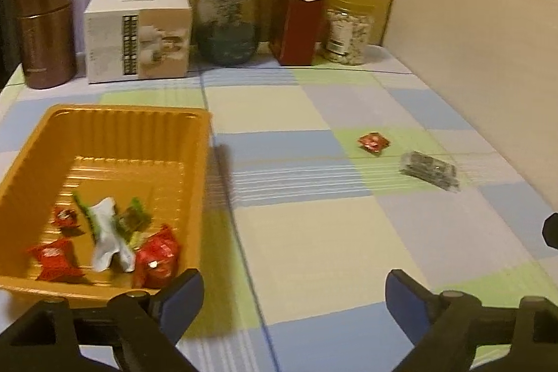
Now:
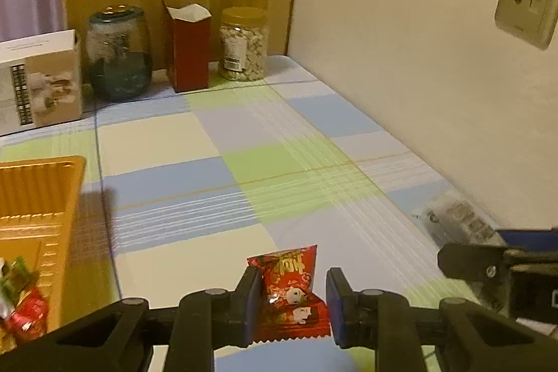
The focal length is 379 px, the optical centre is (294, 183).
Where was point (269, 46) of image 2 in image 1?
[371, 35]
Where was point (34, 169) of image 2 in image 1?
[154, 116]
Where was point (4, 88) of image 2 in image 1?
[112, 36]
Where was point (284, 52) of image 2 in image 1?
[379, 43]
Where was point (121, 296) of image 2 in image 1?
[241, 247]
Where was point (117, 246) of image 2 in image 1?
[235, 199]
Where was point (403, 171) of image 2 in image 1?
[492, 169]
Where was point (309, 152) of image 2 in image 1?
[411, 139]
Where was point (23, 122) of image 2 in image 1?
[126, 72]
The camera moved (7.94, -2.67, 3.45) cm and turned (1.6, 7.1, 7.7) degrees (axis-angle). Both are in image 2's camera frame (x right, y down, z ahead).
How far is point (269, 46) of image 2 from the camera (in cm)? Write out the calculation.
In image 1: (371, 35)
Lens distortion: too large to triangulate
Depth by eye ≈ 86.6 cm
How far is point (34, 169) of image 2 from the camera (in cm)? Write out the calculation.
In image 1: (154, 116)
Lens distortion: too large to triangulate
Depth by eye ≈ 37.2 cm
